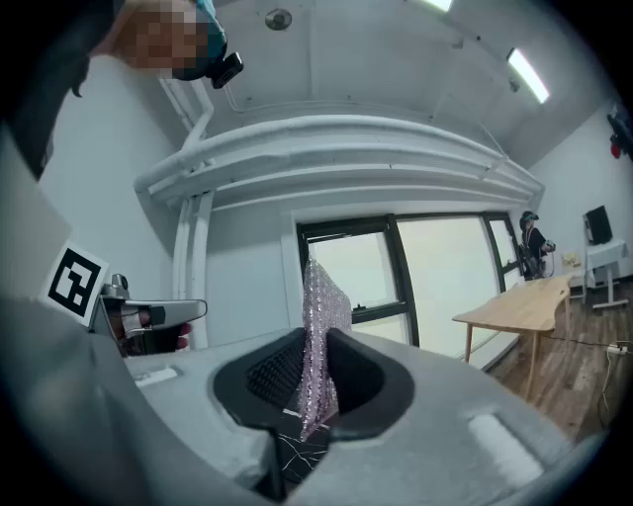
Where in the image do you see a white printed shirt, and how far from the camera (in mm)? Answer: Not in view.
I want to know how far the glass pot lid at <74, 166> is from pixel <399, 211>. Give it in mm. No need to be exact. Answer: Not in frame.
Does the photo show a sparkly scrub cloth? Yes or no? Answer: Yes.
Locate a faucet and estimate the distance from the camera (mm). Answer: Not found.
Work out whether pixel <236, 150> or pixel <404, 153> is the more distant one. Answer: Pixel <404, 153>.
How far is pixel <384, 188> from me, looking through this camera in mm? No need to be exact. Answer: Approx. 1191 millimeters.
